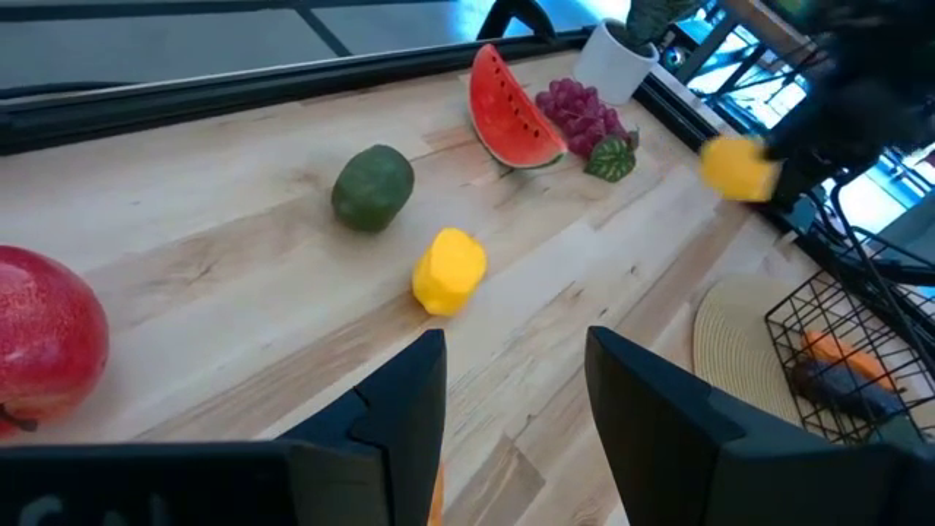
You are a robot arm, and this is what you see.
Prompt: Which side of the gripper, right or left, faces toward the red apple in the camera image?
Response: left

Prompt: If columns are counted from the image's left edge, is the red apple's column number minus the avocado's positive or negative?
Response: negative

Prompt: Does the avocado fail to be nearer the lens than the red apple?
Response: yes

